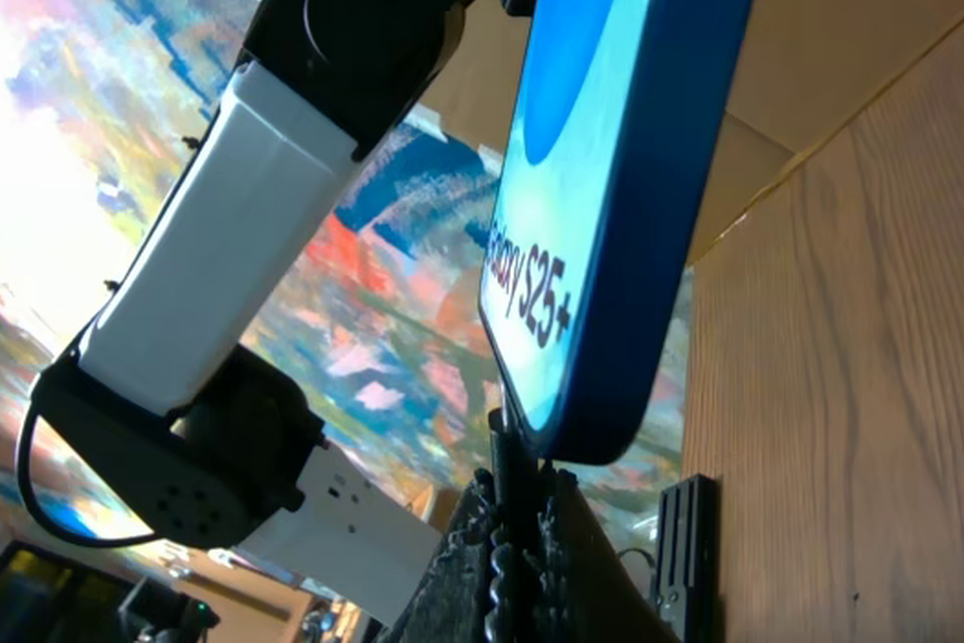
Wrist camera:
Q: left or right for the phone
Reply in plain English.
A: The phone lies to the gripper's right.
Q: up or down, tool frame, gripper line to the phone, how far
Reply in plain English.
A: On the wrist cam picture, the phone is away from where the fingers aim, vertically, by 7.1 centimetres up.
